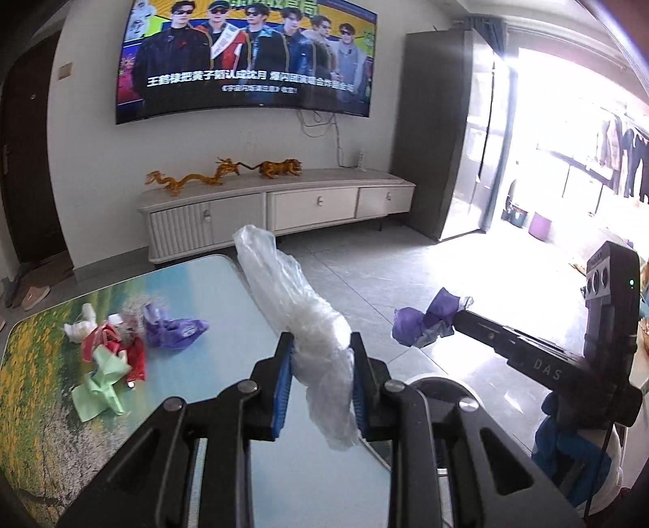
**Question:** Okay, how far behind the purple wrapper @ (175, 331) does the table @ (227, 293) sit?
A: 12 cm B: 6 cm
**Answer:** A

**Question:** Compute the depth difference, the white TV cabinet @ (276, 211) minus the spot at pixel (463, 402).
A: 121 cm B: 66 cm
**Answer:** A

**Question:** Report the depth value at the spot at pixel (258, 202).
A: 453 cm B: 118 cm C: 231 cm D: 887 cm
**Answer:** B

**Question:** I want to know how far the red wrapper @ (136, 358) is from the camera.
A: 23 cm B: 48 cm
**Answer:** A

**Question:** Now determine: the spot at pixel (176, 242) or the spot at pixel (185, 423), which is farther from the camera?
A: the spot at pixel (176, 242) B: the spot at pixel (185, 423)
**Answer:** A

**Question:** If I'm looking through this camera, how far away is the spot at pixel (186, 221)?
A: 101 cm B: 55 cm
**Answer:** A

